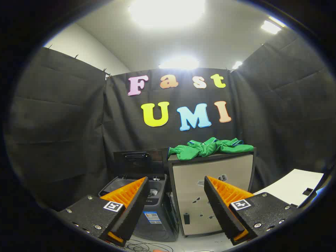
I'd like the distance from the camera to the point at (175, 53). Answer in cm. The depth is 211 centimetres.
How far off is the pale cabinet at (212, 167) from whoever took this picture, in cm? Maybe 42 centimetres.
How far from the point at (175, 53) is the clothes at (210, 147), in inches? Best guess: 102 inches.
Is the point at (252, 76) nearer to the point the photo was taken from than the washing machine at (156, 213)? No
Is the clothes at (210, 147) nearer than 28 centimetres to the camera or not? No
